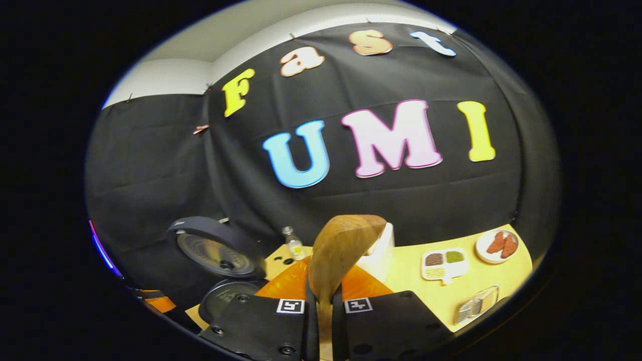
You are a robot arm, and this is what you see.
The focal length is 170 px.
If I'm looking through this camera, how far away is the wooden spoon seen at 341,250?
8.2 cm.

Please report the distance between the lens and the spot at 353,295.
7.4 cm.

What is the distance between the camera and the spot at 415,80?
48.3 cm.

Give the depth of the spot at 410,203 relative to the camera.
61.7 cm.

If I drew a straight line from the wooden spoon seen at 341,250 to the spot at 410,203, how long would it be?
65.1 cm.

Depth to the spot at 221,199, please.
92.8 cm.

